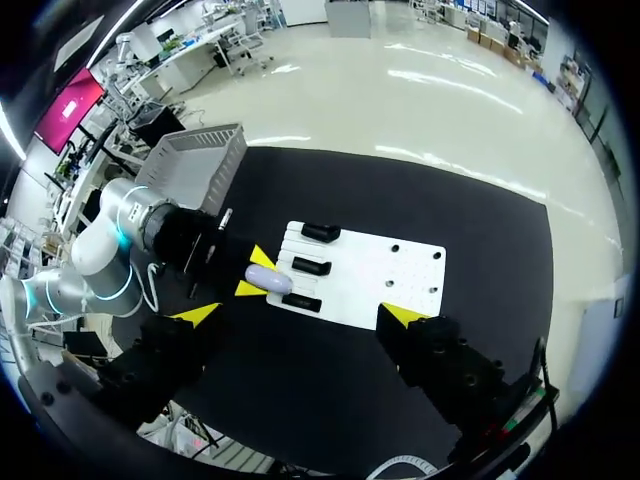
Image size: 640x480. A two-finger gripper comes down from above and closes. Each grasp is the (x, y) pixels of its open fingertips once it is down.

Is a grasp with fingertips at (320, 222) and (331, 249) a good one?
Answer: Yes

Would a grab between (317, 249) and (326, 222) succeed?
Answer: Yes

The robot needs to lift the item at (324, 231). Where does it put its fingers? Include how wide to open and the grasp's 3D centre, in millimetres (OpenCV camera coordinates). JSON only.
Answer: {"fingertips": [[318, 248], [324, 223]], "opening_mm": 46, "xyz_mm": [23, 4, 366]}

